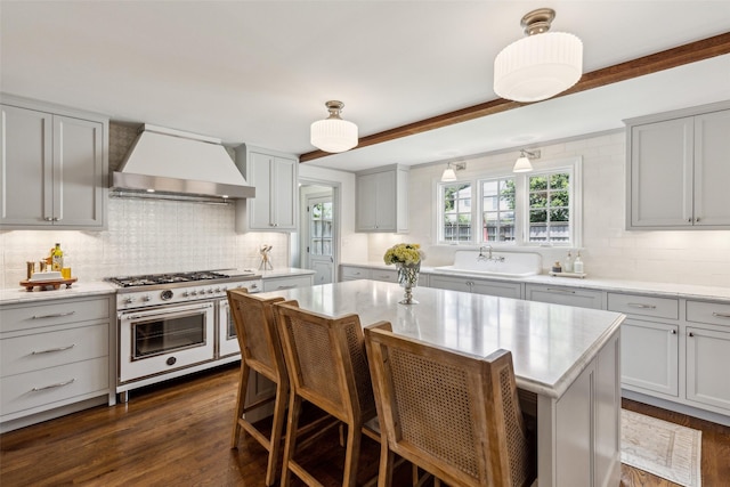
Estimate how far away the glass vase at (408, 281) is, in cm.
233.0
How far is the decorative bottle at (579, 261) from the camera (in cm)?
356.3
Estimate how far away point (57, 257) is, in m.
2.916
